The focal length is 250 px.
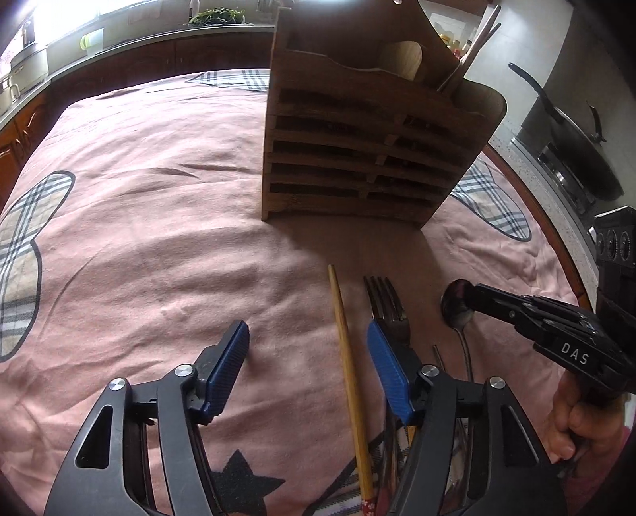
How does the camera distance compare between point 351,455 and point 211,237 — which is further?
point 211,237

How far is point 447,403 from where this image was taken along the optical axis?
0.057 m

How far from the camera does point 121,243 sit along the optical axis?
0.134 meters

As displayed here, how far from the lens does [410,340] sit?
0.139 meters

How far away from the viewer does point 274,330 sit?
13.0 centimetres

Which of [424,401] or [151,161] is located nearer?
[424,401]

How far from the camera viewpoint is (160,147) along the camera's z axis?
19.4 cm

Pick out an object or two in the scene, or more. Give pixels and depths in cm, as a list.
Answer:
- shiny metal fork (383, 298): 15.2 cm
- wooden spoon (399, 60): 9.7 cm
- long wooden chopstick (349, 376): 11.9 cm

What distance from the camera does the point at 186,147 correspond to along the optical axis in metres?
0.199

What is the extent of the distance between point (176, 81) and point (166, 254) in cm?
38.6

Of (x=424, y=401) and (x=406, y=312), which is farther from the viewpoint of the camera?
(x=406, y=312)

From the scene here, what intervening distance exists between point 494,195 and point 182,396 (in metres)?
0.400

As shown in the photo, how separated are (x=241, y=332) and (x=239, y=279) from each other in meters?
0.042

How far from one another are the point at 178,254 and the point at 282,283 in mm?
70

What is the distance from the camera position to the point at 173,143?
20.0 cm

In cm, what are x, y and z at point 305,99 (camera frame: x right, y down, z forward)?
(0.0, -7.8, 10.0)

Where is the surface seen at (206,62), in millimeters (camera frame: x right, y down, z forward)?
(-464, -918, 789)

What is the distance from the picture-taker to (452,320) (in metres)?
0.149
